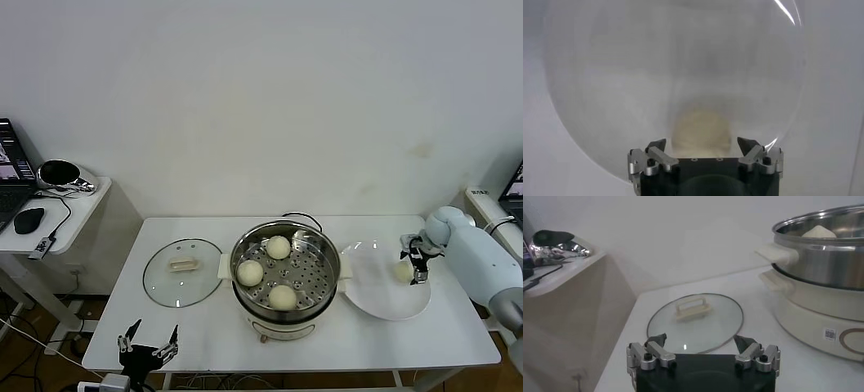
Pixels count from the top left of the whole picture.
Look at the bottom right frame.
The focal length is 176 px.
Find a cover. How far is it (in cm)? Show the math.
Position in the image: (694, 321)
Opposite edges: (648, 323), (743, 323)
Apparent span = 743 - 648 = 95 px
Actual span ≈ 27.9 cm
Depth = focal length · actual span / apparent span = 176 · 27.9 / 95 = 51.7 cm
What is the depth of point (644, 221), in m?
0.629
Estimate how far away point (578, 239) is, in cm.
61.6
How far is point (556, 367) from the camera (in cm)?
93.7
